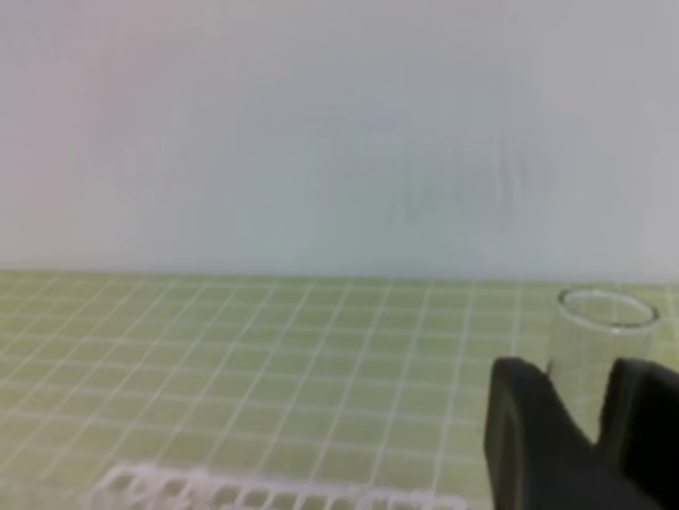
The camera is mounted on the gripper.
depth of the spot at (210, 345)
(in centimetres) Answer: 69.9 centimetres.
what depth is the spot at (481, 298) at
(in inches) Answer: 27.7 inches.
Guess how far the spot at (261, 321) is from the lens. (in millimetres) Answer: 731 millimetres.
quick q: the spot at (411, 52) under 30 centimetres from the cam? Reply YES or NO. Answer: NO.
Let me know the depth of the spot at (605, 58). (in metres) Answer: 0.597 metres.
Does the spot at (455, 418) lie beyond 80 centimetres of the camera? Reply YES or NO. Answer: NO.
